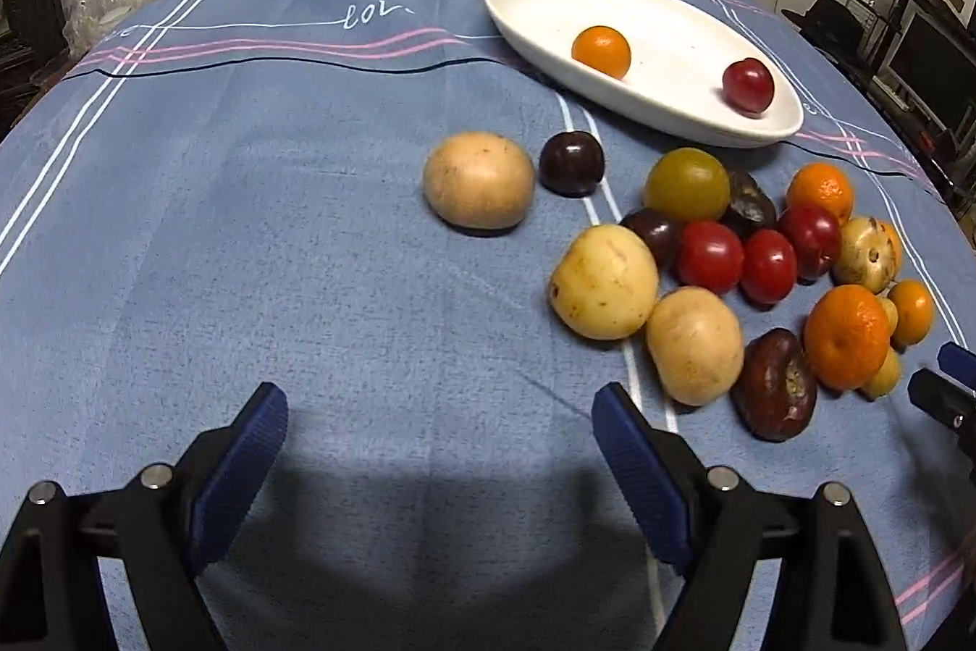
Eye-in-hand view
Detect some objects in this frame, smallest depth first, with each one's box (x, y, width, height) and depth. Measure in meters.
- dark brown dried fruit: [731, 328, 86, 114]; 0.120 m
- yellow potato: [646, 287, 98, 119]; 0.122 m
- yellow potato: [548, 224, 111, 117]; 0.133 m
- red cherry tomato: [676, 221, 68, 74]; 0.151 m
- red cherry tomato: [740, 229, 58, 77]; 0.152 m
- dark purple round fruit: [620, 208, 63, 64]; 0.153 m
- red cherry tomato: [778, 204, 63, 78]; 0.157 m
- olive green round fruit: [644, 147, 87, 75]; 0.165 m
- brown round potato: [423, 132, 112, 99]; 0.165 m
- dark brown dried fruit: [720, 170, 57, 71]; 0.173 m
- dark purple round fruit: [539, 131, 66, 67]; 0.185 m
- red cherry tomato: [722, 57, 53, 57]; 0.238 m

